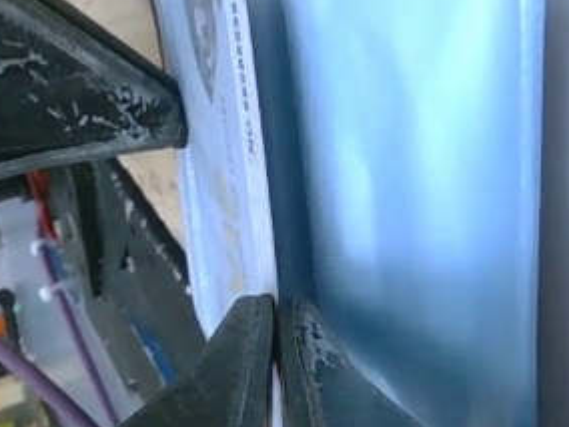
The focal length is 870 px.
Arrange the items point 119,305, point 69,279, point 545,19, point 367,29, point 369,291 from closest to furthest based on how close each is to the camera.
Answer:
point 545,19
point 367,29
point 369,291
point 119,305
point 69,279

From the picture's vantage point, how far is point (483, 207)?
0.11 metres

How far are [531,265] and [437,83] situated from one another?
0.03m

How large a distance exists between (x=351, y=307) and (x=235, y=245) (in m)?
0.04

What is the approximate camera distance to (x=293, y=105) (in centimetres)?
15.3

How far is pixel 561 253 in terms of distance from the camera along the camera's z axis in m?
0.10

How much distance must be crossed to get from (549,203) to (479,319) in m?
0.02

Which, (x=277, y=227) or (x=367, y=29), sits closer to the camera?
(x=367, y=29)

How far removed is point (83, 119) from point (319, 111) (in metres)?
0.07

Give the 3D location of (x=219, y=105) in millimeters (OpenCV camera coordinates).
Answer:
(-13, -22, 175)

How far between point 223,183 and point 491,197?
8.7 cm

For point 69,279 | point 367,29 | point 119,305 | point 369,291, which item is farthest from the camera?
point 69,279

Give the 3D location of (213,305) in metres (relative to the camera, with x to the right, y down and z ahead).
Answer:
(-0.017, 0.022, 0.212)

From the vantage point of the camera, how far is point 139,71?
188 millimetres

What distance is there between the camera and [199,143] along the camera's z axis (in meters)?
0.20

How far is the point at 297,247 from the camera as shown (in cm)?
15.9

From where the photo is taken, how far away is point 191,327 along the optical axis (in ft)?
0.93

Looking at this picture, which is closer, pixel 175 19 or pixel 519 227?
pixel 519 227

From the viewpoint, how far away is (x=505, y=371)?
4.42 inches

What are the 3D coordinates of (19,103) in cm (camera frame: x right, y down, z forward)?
(-5.7, -2.4, 18.7)

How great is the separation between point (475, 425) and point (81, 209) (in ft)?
0.83

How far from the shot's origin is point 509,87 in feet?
0.32
